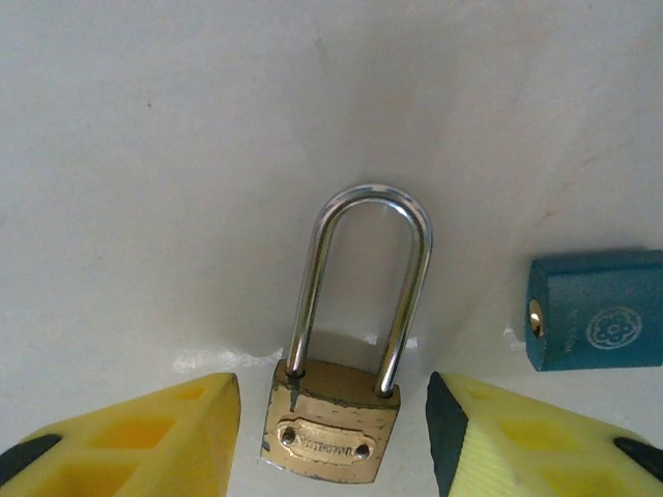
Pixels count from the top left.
**Question:** What's the camera depth reading for the small brass-bodied padlock located at (x=329, y=439)? Give it in mm.
**Answer:** approximately 93 mm

**Question:** For this image, determine the depth of pixel (x=572, y=304). Give it in mm.
**Answer:** approximately 79 mm

**Question:** Camera distance of pixel (x=153, y=410)? Give it in mm.
**Answer:** approximately 73 mm

**Question:** What's the depth to pixel (x=333, y=125)? Give it in mm.
**Answer:** approximately 79 mm

**Question:** Not the pixel distance, the real one: how far is pixel (x=153, y=410) from pixel (x=557, y=80)? Give it in mm.
**Answer:** approximately 94 mm

**Question:** From where the camera sits, does pixel (x=87, y=212) lie nearer than pixel (x=164, y=438)? Answer yes or no.
**Answer:** no

**Question:** Please tell me the depth of pixel (x=137, y=125) as seen from the camera. Give it in mm.
**Answer:** approximately 83 mm

**Question:** Please tell me the depth of pixel (x=557, y=80) as seen from the camera. Give it in mm.
**Answer:** approximately 73 mm

